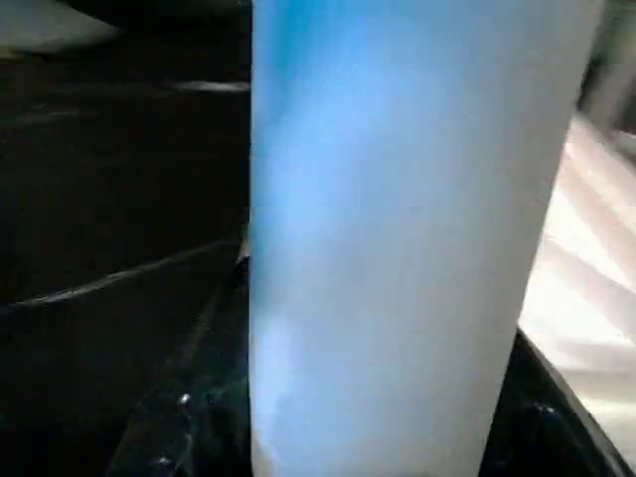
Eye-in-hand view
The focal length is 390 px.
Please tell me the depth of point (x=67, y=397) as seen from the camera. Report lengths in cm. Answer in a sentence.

Its depth is about 22.6 cm.

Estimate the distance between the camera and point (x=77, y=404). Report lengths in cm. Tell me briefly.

22.6 cm or so.

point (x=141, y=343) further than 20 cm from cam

Yes.

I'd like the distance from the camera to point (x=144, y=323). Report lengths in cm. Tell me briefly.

Approximately 26.3 cm.

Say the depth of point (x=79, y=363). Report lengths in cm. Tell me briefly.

Around 23.8 cm.

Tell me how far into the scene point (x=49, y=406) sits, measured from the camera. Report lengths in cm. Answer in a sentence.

It's 22.1 cm away.

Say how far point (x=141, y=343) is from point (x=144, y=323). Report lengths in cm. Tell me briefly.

Around 1.5 cm.

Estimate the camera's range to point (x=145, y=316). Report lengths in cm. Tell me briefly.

Looks like 26.7 cm.

